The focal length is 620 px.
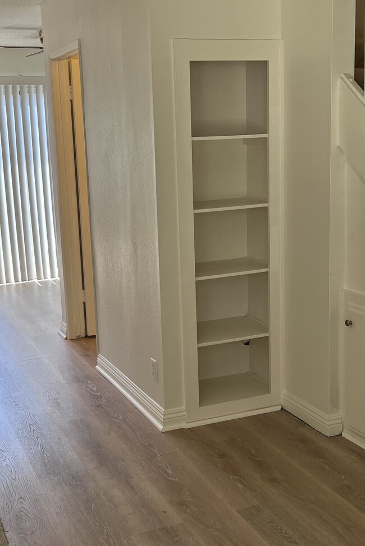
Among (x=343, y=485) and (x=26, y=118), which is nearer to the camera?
(x=343, y=485)

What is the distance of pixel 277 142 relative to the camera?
3328 millimetres

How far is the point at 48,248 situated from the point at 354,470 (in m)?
5.51

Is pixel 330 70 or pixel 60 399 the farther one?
pixel 60 399

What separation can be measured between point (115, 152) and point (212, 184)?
0.62 m

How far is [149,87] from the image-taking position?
10.2 ft

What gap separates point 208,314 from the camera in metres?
3.71

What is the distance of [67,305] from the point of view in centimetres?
502

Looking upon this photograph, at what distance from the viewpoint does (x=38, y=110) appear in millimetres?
7355

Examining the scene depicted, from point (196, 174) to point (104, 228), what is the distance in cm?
84

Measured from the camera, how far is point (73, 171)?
16.0ft

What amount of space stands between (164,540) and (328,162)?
184 cm

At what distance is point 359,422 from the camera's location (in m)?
3.05

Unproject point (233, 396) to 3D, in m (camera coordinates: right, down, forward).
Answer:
(0.29, 0.70, 3.54)

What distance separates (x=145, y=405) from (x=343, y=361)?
116 cm

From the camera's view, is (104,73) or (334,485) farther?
(104,73)

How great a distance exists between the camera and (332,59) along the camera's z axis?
9.55 ft

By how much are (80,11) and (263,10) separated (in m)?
1.36

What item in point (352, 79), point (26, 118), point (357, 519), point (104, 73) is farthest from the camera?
point (26, 118)

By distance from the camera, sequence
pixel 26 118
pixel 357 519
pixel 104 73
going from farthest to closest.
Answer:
pixel 26 118 > pixel 104 73 > pixel 357 519

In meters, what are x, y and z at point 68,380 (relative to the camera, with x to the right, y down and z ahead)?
(-0.76, 0.72, 4.17)

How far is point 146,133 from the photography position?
10.5ft

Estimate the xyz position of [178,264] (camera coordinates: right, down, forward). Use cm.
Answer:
(-2, -5, 325)
